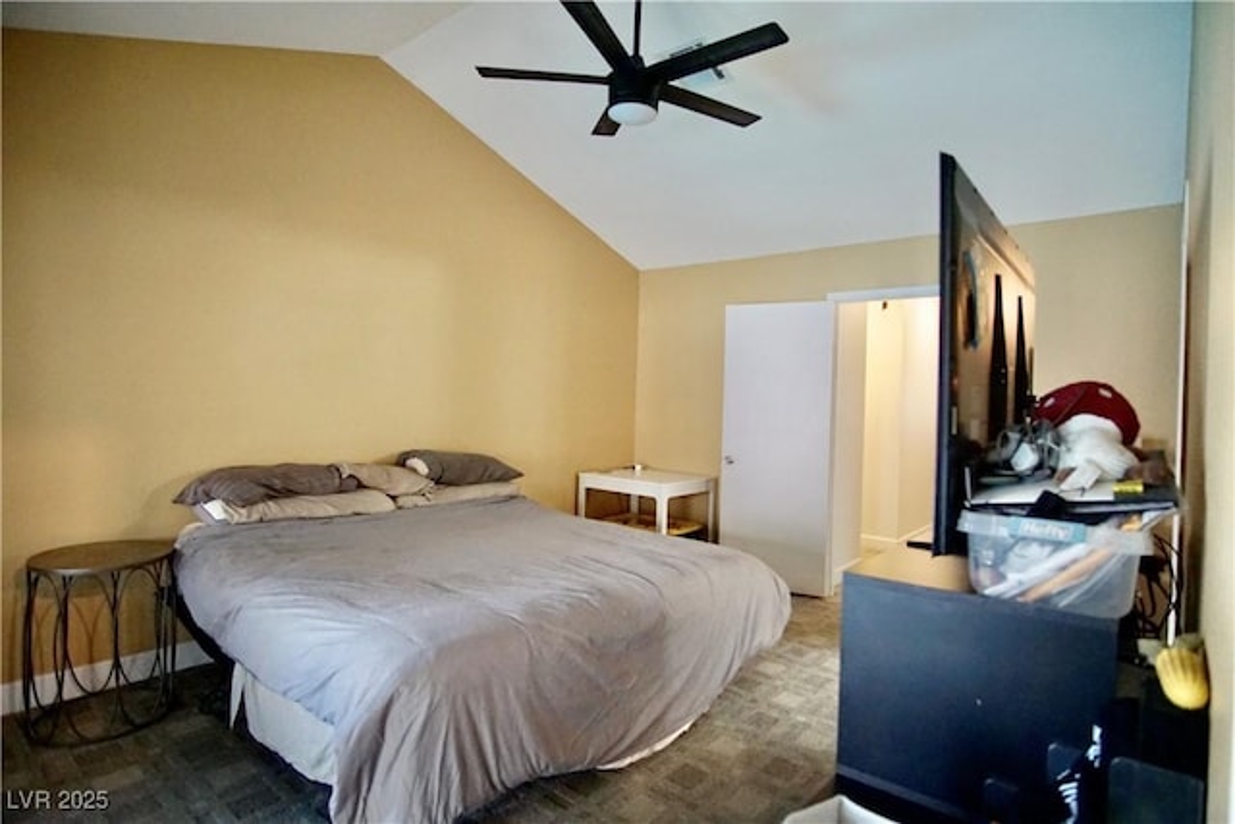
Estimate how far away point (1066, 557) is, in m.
1.058
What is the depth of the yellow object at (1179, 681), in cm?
86.5
